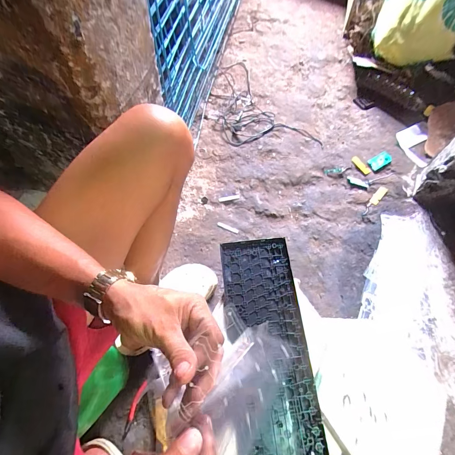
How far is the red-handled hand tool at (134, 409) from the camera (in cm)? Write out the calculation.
Edges: (147, 380), (122, 437)
Actual span parallel to the image plane ≈ 13.6 cm
Span in pixels = √((147 − 122)² + (437 − 380)²) = 62 px
Focal length ≈ 290 px
Distance from the camera = focal length × actual span ÷ span in pixels = 290 × 13.6 ÷ 62 = 63.6 cm
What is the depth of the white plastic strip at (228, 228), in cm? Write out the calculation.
Edges: (217, 223), (238, 232)
Actual span parallel to the image plane ≈ 6.6 cm
Span in pixels = √((238 − 217)² + (232 − 223)²) = 23 px
Distance from the camera = focal length × actual span ÷ span in pixels = 290 × 6.6 ÷ 23 = 83.2 cm
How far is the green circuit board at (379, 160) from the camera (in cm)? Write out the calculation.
Edges: (370, 168), (391, 155)
Actual span parallel to the image plane ≈ 7.9 cm
Span in pixels = √((391 − 370)² + (168 − 155)²) = 25 px
Distance from the camera = focal length × actual span ÷ span in pixels = 290 × 7.9 ÷ 25 = 91.6 cm
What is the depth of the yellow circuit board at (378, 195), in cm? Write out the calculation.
Edges: (385, 187), (371, 204)
Actual span parallel to the image plane ≈ 7.1 cm
Span in pixels = √((385 − 371)² + (204 − 187)²) = 22 px
Distance from the camera = focal length × actual span ÷ span in pixels = 290 × 7.1 ÷ 22 = 93.6 cm
